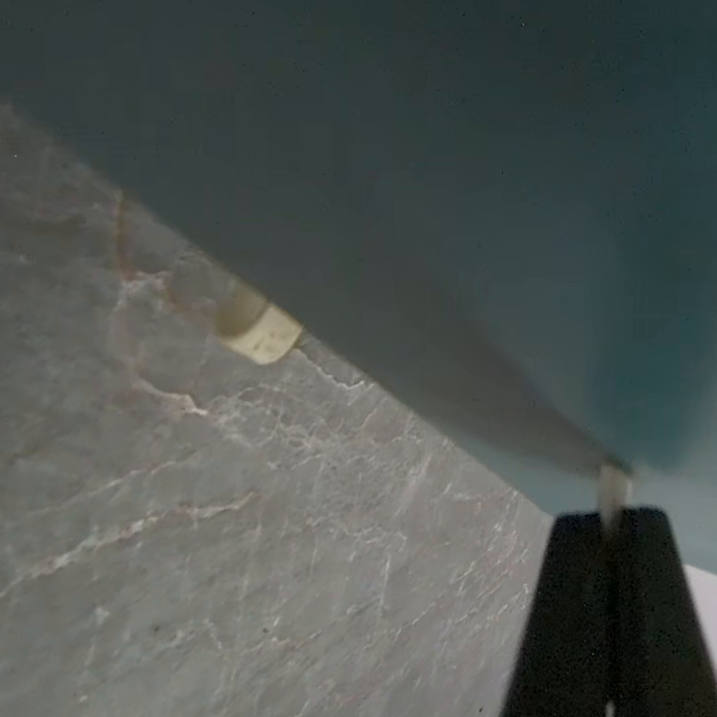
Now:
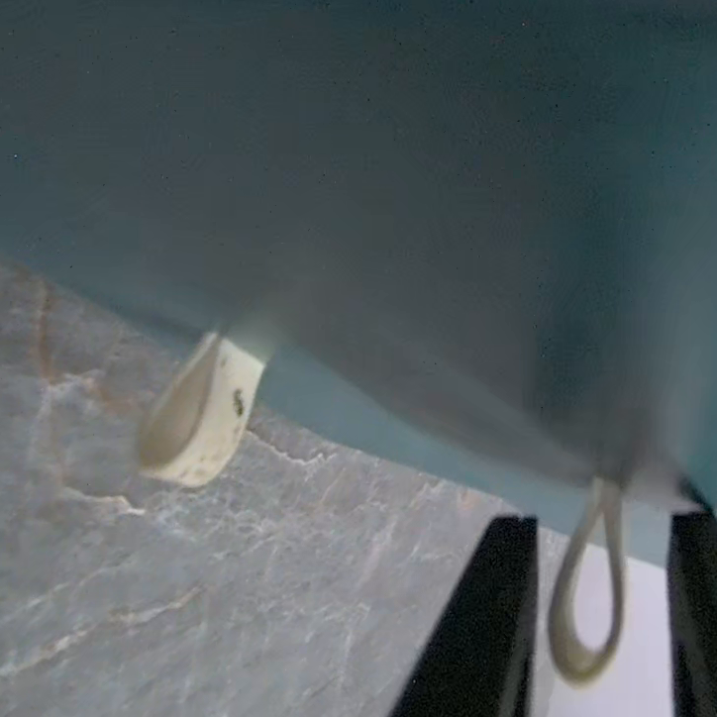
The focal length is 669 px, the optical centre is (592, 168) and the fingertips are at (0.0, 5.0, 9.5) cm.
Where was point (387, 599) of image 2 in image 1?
[423, 532]
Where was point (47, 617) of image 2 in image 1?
[123, 499]
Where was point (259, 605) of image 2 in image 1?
[308, 519]
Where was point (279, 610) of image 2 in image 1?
[325, 526]
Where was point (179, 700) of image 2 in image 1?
[238, 597]
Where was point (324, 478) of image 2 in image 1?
[365, 406]
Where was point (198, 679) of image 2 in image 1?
[254, 581]
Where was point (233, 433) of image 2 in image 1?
[288, 338]
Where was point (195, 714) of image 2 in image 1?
[252, 613]
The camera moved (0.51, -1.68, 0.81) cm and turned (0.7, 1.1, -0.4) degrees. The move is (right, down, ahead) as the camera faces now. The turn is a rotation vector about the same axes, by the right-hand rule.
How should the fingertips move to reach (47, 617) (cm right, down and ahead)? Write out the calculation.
In image 1: (123, 499)
Lens distortion: small
With the camera's turn undone = (123, 499) rotated by (-0.7, -1.1, 0.4) degrees = (98, 511)
Shift in y = 511 - 617 = -106 px
Pixels from centre = 511 - 168 = 343 px
Depth = (focal length * move down - pixels from centre * move ahead) / shift = (669 * (-1.68) - 343 * 0.81) / (-106) = (-1123.92 - 277.83) / (-106) = -1401.75 / (-106) = 13.2 cm
Right of the camera ~ -10.8 cm
Down from the camera ~ 8.3 cm
Offset = (right, down, depth) - fingertips = (-10.8, 8.3, 13.2) - (0.0, 5.0, 9.5) = (-10.8, 3.3, 3.7) cm
Would closing now pinch that exact spot? no
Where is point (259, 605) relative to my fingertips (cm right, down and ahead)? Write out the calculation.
In image 1: (308, 519)
Lens distortion: small
With the camera's turn undone = (308, 519) rotated by (-0.7, -1.1, 0.4) degrees = (288, 530)
Shift in y = 530 - 605 = -75 px
Pixels from centre = 530 - 168 = 362 px
Depth = (focal length * move down - pixels from centre * move ahead) / shift = (669 * (-1.68) - 362 * 0.81) / (-75) = (-1123.92 - 293.22) / (-75) = -1417.14 / (-75) = 18.9 cm
Right of the camera ~ -9.4 cm
Down from the camera ~ 11.6 cm
Offset = (right, down, depth) - fingertips = (-9.4, 11.6, 18.9) - (0.0, 5.0, 9.5) = (-9.4, 6.6, 9.4) cm
Would closing now pinch that exact spot? no
